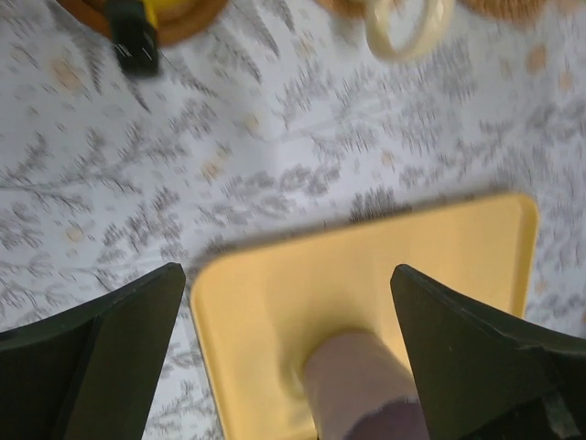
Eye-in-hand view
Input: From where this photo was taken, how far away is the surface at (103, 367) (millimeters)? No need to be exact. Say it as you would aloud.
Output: eighty-eight millimetres
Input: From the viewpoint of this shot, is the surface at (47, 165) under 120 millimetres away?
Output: nope
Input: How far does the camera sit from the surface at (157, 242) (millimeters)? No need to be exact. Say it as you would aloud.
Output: two hundred forty-four millimetres
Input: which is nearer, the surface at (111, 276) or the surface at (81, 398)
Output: the surface at (81, 398)
